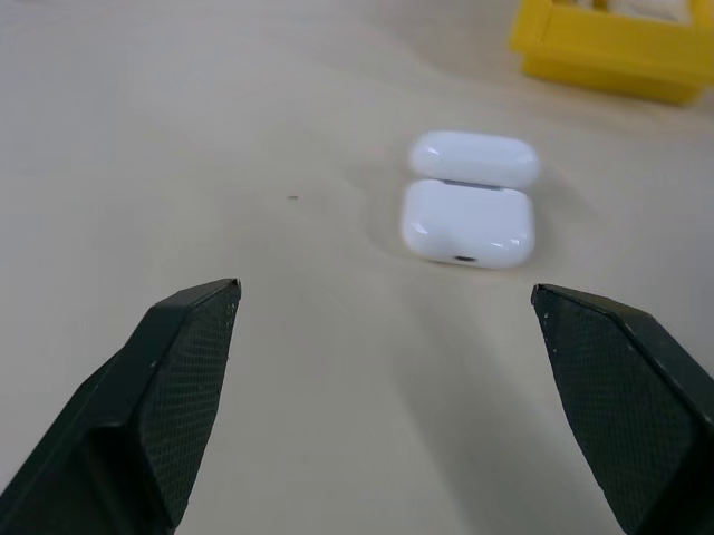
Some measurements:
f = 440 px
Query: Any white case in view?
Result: Yes
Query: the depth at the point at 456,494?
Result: 11.1 cm
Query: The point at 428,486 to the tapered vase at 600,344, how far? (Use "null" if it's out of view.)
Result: null
